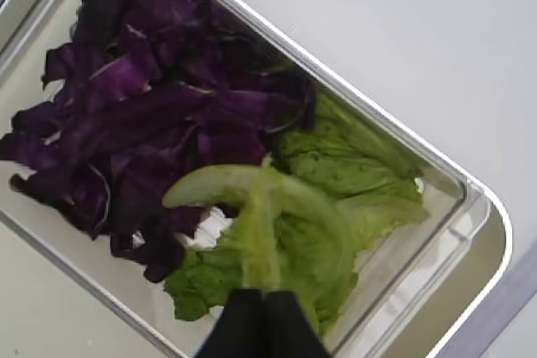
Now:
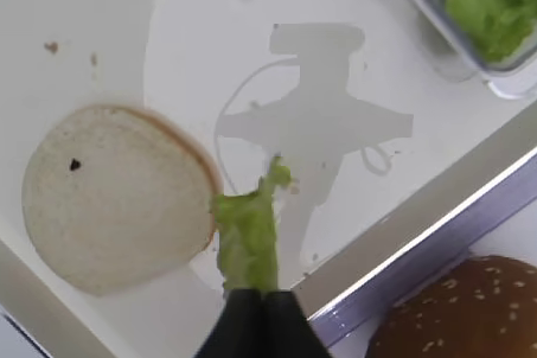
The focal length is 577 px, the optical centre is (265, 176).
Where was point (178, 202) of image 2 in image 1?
out of view
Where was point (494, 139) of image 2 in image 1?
out of view
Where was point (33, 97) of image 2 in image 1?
out of view
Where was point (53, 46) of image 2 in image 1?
out of view
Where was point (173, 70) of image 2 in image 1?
out of view
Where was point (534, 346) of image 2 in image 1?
out of view
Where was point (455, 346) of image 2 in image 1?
out of view
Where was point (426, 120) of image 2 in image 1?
out of view
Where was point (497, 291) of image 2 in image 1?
out of view
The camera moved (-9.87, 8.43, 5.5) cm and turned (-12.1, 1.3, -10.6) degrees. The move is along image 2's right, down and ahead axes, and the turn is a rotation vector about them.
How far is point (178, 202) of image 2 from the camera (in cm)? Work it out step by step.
In image 1: out of view, so can't triangulate
Depth by eye ≈ 25.9 cm
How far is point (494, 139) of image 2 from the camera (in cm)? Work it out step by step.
In image 1: out of view, so can't triangulate
Depth by eye ≈ 25.1 cm
